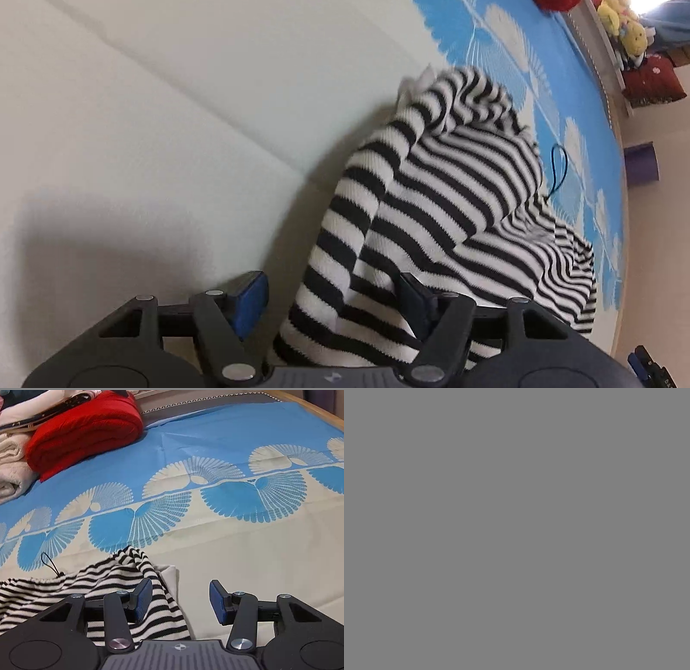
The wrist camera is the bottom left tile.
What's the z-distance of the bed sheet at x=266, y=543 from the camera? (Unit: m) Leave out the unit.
0.339
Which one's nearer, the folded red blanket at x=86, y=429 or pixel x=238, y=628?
pixel x=238, y=628
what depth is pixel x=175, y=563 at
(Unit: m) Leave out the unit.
0.365
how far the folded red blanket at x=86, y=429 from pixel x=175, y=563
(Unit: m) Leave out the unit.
0.708
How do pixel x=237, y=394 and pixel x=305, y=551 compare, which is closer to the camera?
pixel x=305, y=551
